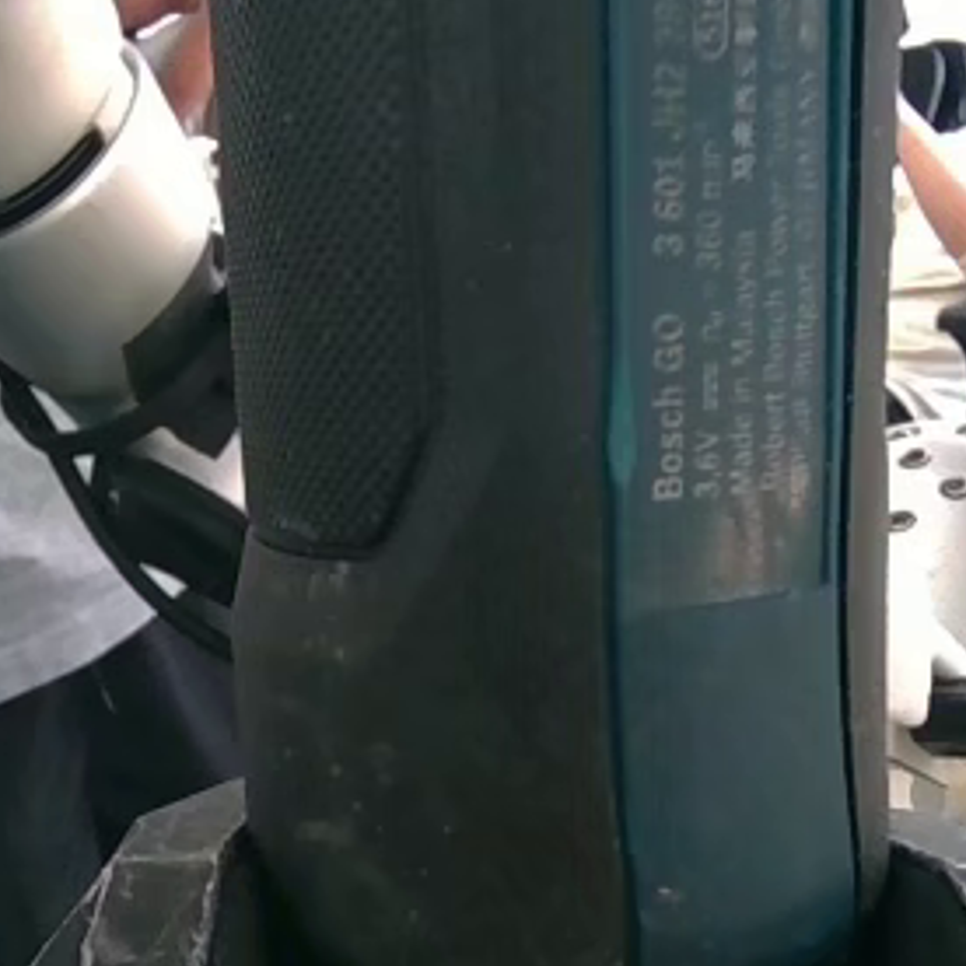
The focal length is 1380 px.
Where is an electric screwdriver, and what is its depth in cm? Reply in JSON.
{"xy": [561, 92], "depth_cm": 6.1}
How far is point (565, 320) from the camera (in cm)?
6.3
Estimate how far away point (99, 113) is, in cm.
25.5
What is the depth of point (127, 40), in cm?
25.7
